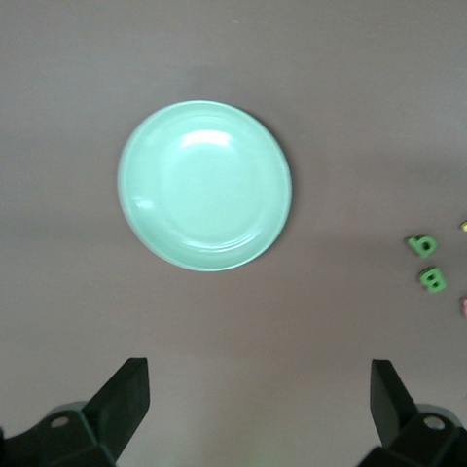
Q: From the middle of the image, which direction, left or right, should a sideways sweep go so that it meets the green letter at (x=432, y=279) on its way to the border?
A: right
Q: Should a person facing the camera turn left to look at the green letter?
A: yes
